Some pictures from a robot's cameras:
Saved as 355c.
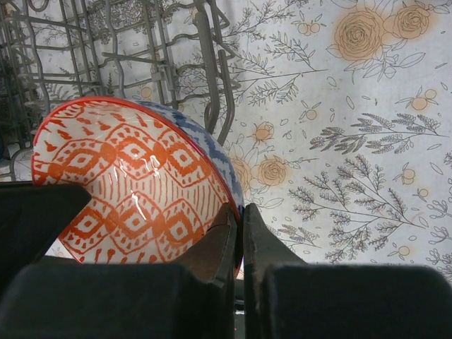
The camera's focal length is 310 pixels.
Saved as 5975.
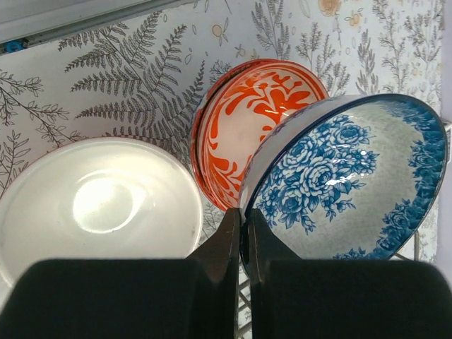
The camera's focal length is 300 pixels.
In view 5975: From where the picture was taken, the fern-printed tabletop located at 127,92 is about 227 mm away.
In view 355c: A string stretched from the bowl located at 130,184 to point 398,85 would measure 228 mm.
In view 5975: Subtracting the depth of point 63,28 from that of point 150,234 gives 37 mm.
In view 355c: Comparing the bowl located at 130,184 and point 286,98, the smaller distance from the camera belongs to the bowl located at 130,184.
